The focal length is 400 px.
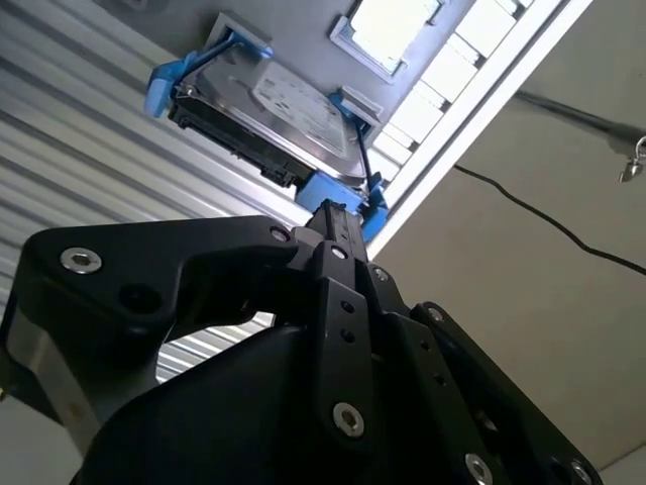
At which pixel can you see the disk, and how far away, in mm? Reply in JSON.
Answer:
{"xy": [284, 106], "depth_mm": 216}

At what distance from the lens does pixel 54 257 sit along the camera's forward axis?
0.069 m

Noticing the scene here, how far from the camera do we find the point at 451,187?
4.103ft

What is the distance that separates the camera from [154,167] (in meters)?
0.353

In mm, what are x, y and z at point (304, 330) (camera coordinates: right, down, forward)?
(-4, 21, 92)

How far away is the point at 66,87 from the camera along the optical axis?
0.317 meters

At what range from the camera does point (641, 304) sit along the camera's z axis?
5.045 feet

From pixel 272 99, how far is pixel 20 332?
168 millimetres

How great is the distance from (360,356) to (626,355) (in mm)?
2128

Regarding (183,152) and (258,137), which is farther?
(183,152)

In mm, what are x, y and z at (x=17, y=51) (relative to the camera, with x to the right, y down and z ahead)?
(-233, -145, 304)

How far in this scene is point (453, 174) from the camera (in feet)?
4.028

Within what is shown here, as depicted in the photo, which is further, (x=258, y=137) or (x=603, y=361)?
(x=603, y=361)

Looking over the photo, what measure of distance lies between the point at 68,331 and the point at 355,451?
0.052m

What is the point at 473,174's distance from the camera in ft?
3.985

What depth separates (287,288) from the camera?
114mm

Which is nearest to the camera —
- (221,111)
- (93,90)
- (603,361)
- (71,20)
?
(221,111)

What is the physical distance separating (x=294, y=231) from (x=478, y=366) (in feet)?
0.224
